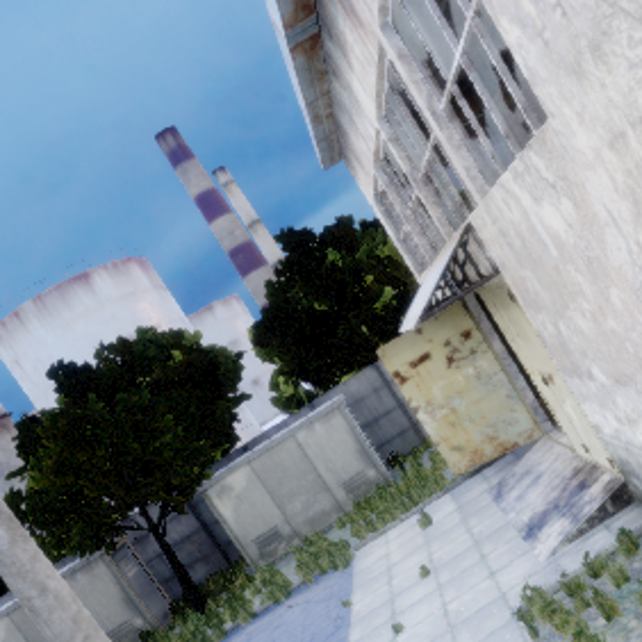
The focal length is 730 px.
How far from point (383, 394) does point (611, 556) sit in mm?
18092

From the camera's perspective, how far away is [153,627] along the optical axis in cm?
2444

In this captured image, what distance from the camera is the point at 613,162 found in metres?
5.46

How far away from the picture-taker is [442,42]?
63.2ft

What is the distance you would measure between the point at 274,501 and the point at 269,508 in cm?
27

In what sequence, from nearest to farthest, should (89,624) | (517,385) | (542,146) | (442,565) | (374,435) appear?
(542,146)
(89,624)
(442,565)
(517,385)
(374,435)

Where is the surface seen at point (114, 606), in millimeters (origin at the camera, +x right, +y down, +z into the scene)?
(-6526, 9453, 24562)

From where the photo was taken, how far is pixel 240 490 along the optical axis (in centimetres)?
2438

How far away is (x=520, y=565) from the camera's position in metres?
11.6

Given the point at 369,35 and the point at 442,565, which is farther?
the point at 442,565

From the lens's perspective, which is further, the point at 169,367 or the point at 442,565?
the point at 169,367

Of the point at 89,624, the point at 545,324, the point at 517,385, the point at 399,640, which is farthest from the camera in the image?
the point at 517,385

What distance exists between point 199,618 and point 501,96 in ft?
56.6

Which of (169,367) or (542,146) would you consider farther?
(169,367)

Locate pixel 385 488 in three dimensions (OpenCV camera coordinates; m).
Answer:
(2.11, 5.29, 22.36)

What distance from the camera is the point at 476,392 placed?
681 inches

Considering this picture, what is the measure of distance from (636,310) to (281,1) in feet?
29.4

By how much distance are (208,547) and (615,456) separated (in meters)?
20.6

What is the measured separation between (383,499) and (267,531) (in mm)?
5000

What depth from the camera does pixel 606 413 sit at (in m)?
9.83

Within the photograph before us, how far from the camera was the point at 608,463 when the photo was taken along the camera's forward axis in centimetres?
1147

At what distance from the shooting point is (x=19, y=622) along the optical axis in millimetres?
24744

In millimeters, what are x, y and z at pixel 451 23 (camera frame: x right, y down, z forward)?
(3353, -7176, 18415)
